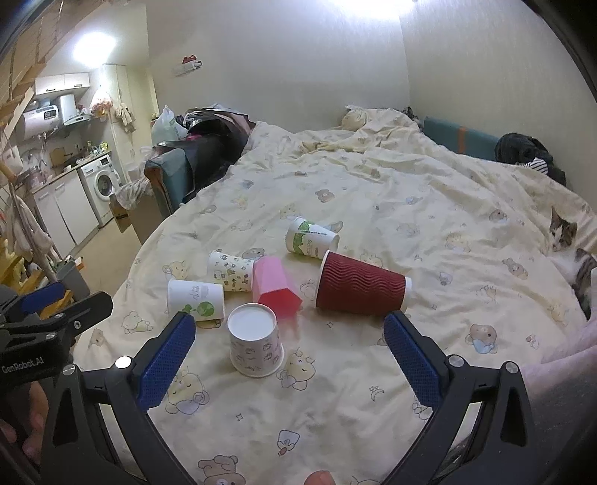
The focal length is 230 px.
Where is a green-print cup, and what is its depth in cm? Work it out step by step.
Position in the image: (311, 239)
Opposite edges: (307, 256), (317, 224)
Size in the image = sqrt((317 - 307)**2 + (256 - 224)**2) = 34 px
Real size ~ 5.9 cm
Depth = focal length * real size / size in the image = 230 * 5.9 / 34 = 39.9 cm
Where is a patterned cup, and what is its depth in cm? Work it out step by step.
Position in the image: (231, 274)
Opposite edges: (228, 291), (234, 255)
Size in the image = sqrt((234 - 228)**2 + (291 - 255)**2) = 36 px
Real size ~ 5.8 cm
Depth = focal length * real size / size in the image = 230 * 5.8 / 36 = 37.1 cm
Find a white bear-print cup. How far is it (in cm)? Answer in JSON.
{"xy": [256, 341], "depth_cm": 21.5}
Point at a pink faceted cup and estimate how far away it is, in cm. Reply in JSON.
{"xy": [274, 285], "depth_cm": 30.5}
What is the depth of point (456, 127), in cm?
92.8
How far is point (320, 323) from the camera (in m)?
0.306
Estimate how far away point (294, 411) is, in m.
0.200
